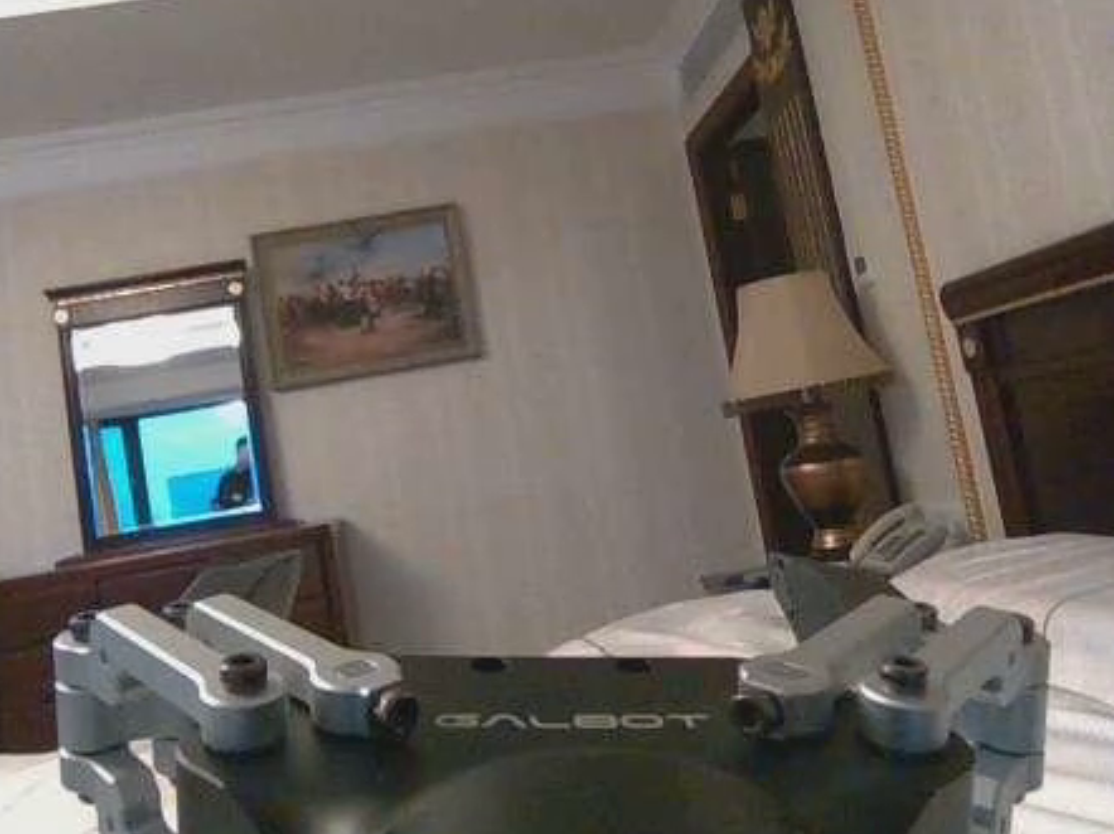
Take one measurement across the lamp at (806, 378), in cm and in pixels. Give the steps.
True size ≈ 57.3 cm
Edge pixels: (793, 496), (818, 271)
Size in the image = √((818 − 793)² + (496 − 271)²) = 226 px
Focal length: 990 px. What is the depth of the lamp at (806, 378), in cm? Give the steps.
Depth = focal length × true size / size in the image = 990 × 57.3 / 226 = 251.0 cm
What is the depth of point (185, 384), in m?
3.608
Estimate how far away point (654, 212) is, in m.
3.853
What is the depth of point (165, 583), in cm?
309.5
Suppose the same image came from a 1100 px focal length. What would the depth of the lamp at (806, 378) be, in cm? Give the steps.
Depth = focal length × true size / size in the image = 1100 × 57.3 / 226 = 278.9 cm
